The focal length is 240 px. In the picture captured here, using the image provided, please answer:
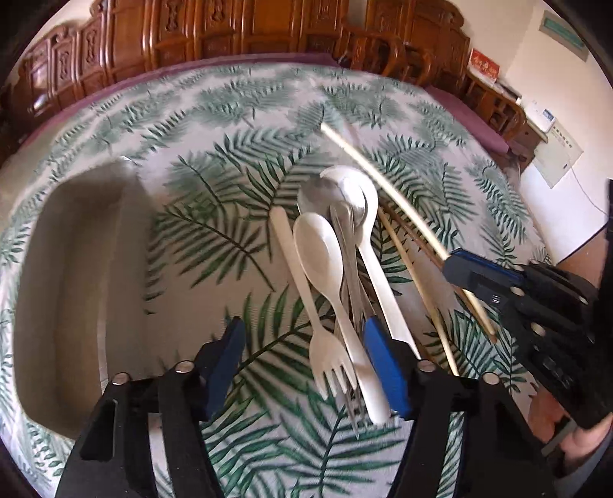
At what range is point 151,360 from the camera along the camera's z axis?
0.127 m

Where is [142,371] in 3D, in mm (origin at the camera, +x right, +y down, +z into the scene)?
(-106, 71, 113)

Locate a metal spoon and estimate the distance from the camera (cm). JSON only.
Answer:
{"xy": [340, 198], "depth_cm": 19.1}

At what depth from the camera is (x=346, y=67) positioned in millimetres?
728

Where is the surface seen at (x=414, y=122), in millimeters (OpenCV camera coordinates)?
(193, -246, 335)

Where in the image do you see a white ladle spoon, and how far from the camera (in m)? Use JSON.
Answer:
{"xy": [368, 230], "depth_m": 0.182}

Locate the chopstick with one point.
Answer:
(383, 184)

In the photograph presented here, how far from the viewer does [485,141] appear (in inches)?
26.91

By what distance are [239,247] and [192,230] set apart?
45mm

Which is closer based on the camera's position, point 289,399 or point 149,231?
point 289,399

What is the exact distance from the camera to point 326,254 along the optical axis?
176 millimetres

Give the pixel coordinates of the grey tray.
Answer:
(69,276)

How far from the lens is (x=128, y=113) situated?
0.262 meters

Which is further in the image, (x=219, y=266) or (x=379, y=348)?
(x=219, y=266)

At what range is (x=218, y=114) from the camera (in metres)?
0.264

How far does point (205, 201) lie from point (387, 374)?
0.191 meters

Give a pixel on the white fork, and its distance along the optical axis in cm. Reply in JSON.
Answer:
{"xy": [330, 360], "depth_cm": 14.5}

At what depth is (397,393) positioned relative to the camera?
70 millimetres

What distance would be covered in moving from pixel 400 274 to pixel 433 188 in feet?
0.465

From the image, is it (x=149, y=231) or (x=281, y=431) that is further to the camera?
(x=149, y=231)

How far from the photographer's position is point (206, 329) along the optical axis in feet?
0.474

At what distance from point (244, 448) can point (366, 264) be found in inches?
6.03
